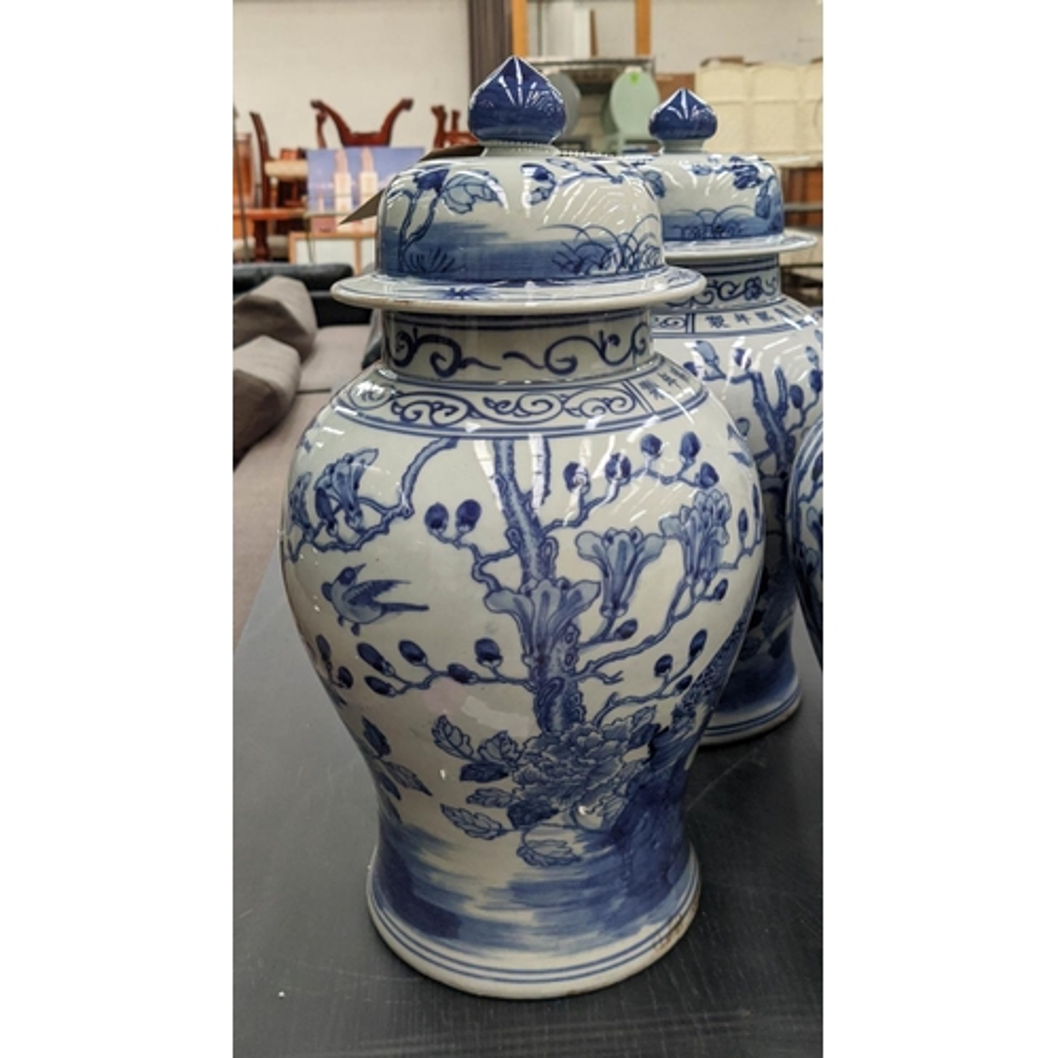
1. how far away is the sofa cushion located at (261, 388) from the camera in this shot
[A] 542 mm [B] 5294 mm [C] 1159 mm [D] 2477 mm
D
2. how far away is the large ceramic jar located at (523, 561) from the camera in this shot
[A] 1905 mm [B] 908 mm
B
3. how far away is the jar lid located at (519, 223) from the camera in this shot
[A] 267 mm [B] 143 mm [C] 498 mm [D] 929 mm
D
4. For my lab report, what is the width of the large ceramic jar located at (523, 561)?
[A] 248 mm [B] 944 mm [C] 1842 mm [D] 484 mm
A
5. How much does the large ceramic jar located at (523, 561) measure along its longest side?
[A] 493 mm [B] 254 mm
A
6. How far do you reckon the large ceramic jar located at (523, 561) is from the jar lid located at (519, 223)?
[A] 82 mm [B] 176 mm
B
